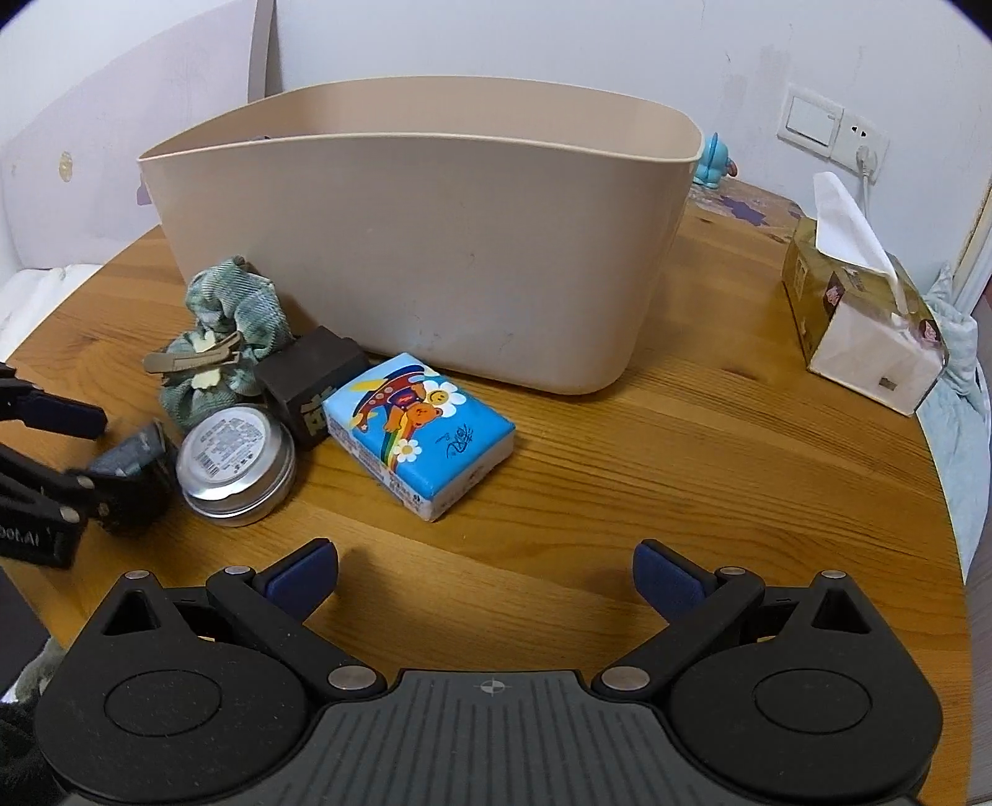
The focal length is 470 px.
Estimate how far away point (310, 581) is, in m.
0.109
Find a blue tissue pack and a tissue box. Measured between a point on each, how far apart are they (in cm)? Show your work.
Blue tissue pack: pixel (422, 427), depth ≈ 17.4 cm
Tissue box: pixel (862, 322), depth ≈ 20.2 cm
Gap across the image ≈ 25.1 cm
Depth gap = 20.2 − 17.4 = 2.8 cm
Straight-line distance = √(gap across the image² + depth gap²) = √(25.1² + 2.8²) = 25.3 cm
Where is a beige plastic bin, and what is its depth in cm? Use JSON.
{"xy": [434, 247], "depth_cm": 15.7}
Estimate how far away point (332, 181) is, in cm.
14.2
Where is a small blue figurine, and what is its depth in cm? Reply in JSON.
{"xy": [713, 163], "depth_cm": 43.9}
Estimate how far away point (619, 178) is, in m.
0.121
